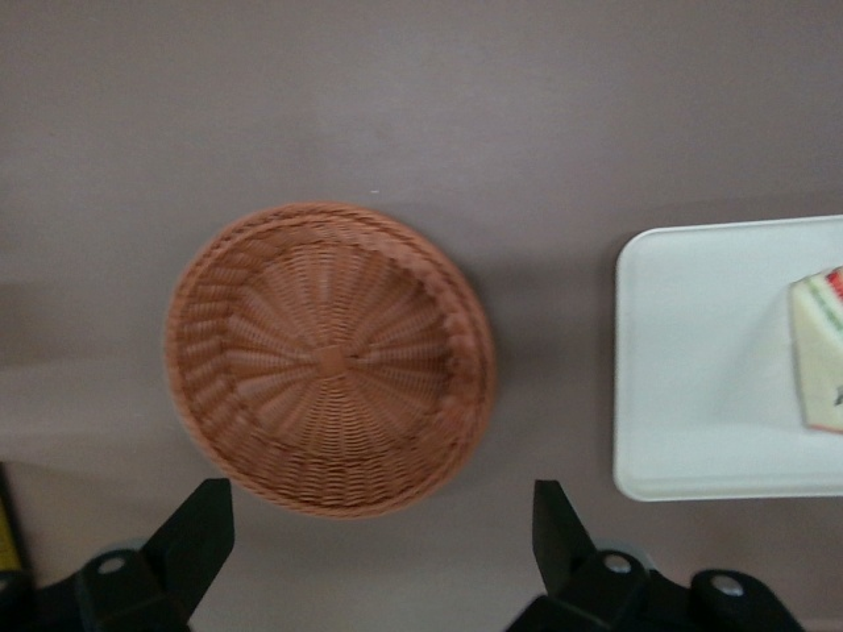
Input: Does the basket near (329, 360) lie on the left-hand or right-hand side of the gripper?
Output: left
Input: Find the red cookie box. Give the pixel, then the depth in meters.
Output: Not in the image
